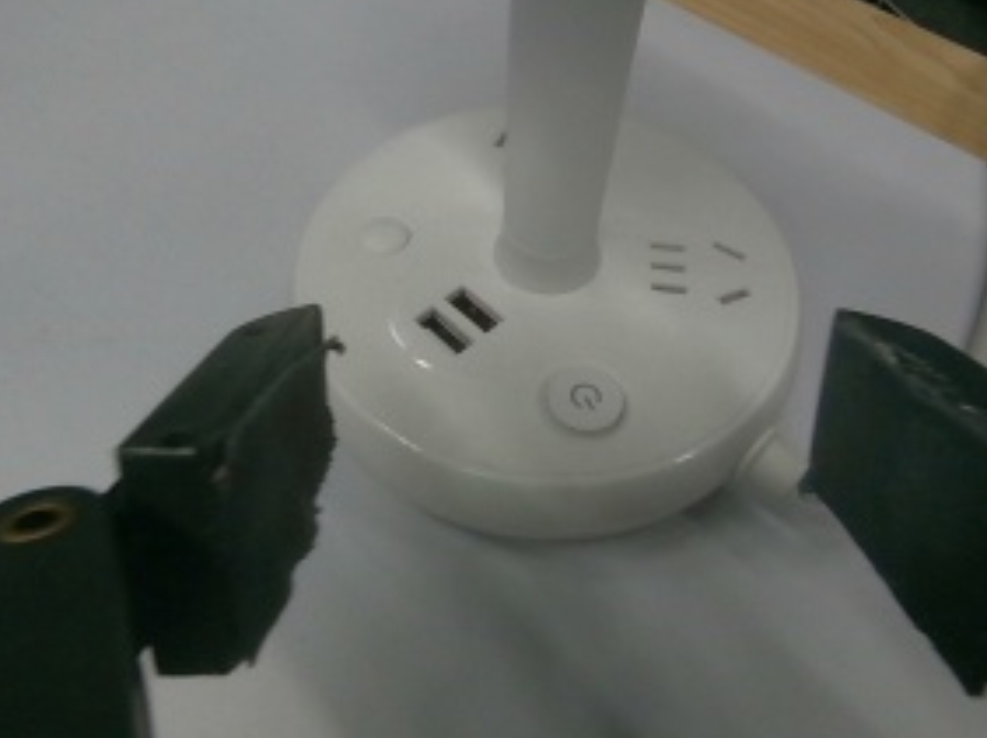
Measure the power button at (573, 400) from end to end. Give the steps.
Physical span ≈ 1.6 cm
Opposite edges: (544, 400), (624, 400)
Span in pixels = 624 - 544 = 80 px
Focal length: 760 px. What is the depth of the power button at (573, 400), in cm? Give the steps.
Depth = focal length · physical span / span in pixels = 760 · 1.6 / 80 = 15.2 cm
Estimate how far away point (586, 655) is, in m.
0.151
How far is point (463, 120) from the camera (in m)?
0.205
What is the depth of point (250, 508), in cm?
7.4
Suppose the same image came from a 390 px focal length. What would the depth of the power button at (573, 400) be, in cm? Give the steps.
Depth = focal length · physical span / span in pixels = 390 · 1.6 / 80 = 7.8 cm
